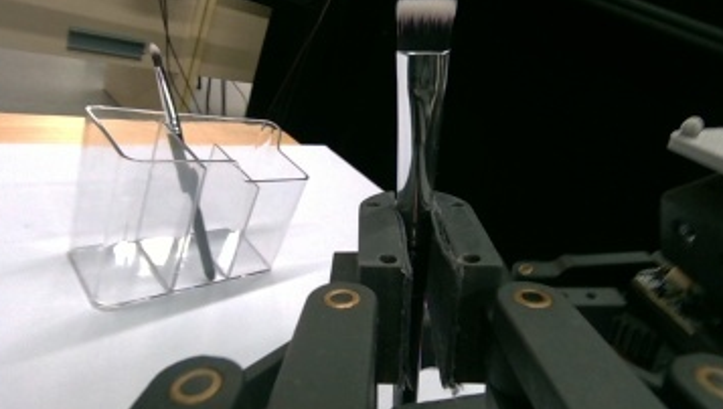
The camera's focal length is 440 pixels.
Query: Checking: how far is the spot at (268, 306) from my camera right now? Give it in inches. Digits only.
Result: 12.2
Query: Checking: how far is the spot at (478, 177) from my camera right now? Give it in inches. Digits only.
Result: 43.2
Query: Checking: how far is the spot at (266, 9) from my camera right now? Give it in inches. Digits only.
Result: 60.7
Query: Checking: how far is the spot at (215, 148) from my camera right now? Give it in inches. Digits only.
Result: 12.2
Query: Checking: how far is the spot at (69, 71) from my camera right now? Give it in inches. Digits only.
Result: 74.7
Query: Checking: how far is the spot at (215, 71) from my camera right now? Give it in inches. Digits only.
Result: 61.8
